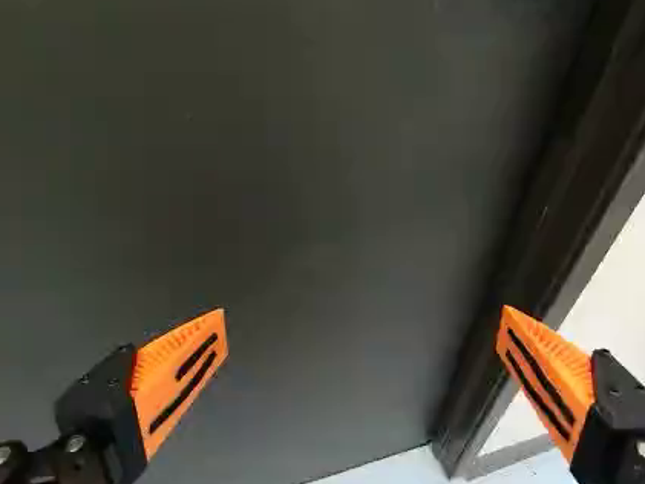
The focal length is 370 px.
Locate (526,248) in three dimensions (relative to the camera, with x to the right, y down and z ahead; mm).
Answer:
(247, 8, 423)

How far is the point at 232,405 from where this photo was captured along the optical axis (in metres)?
0.551

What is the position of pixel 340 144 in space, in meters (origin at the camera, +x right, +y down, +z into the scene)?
(0.016, -0.085, 0.315)

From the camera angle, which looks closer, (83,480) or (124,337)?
(83,480)

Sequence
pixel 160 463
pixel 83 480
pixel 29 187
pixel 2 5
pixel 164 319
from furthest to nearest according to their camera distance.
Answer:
pixel 160 463, pixel 164 319, pixel 29 187, pixel 2 5, pixel 83 480

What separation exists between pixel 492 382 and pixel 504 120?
430 millimetres

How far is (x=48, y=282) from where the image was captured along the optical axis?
346mm

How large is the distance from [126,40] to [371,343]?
453 millimetres

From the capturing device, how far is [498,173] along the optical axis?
14.82 inches

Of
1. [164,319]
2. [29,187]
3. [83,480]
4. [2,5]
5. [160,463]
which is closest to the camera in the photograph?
[83,480]

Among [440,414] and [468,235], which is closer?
[468,235]

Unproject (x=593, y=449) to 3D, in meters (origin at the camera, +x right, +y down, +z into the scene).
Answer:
(0.084, 0.065, 0.107)

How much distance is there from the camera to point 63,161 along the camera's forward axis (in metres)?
0.279

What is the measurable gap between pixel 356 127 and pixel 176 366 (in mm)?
232

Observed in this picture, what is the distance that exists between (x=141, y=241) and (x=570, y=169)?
411 millimetres

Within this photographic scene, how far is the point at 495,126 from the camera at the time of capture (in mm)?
337

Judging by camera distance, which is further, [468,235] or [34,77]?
[468,235]

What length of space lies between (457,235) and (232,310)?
27.5cm

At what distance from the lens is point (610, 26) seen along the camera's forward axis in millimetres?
271

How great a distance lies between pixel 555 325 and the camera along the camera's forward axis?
44.9 cm

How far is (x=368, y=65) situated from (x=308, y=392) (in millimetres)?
486

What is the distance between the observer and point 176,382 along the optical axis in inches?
5.91

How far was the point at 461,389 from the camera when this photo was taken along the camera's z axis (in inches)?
26.41
